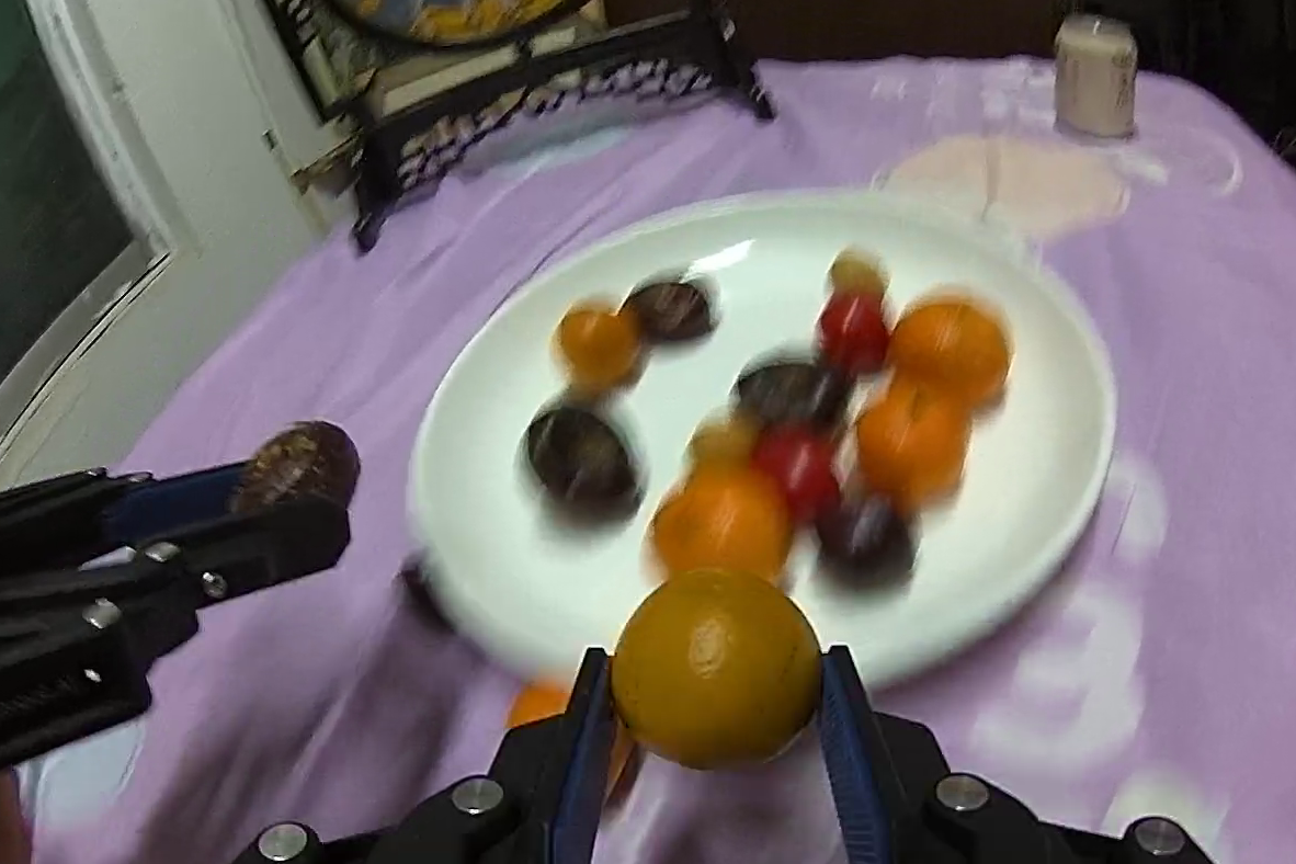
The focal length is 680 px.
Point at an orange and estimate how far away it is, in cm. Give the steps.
Position in the image: (716, 667)
Endpoints: (614, 668), (819, 668)
Apparent span = 819 - 614 = 205 px
Real span ≈ 3.5 cm
Distance = focal length * real span / apparent span = 680 * 3.5 / 205 = 11.6 cm
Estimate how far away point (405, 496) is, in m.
0.279
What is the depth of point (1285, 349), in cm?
22.5
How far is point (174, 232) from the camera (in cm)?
96.9
